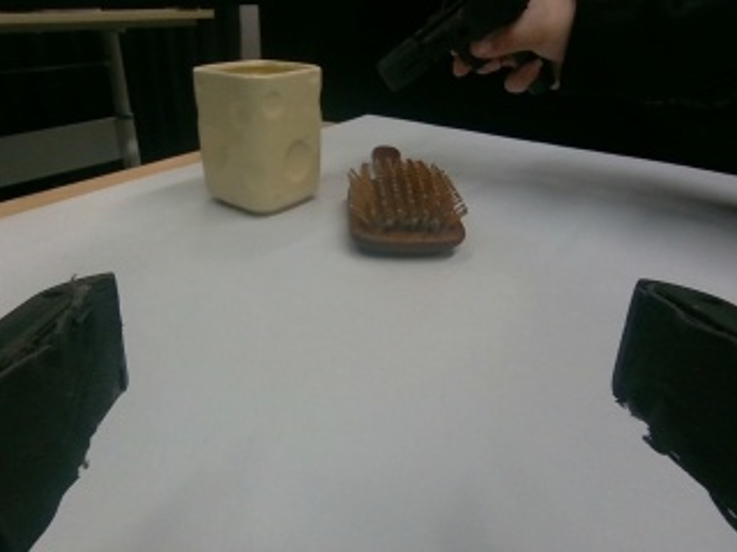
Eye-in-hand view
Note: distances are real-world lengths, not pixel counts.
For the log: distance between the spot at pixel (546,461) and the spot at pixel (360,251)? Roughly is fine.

approximately 0.19 m

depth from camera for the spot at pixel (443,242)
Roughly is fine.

approximately 0.35 m

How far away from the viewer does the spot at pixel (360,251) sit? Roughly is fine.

approximately 0.36 m

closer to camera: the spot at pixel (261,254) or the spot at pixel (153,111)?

the spot at pixel (261,254)

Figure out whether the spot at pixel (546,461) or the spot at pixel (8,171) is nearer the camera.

the spot at pixel (546,461)

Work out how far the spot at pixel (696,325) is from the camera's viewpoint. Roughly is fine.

approximately 0.08 m

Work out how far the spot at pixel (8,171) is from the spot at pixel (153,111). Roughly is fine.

approximately 0.85 m

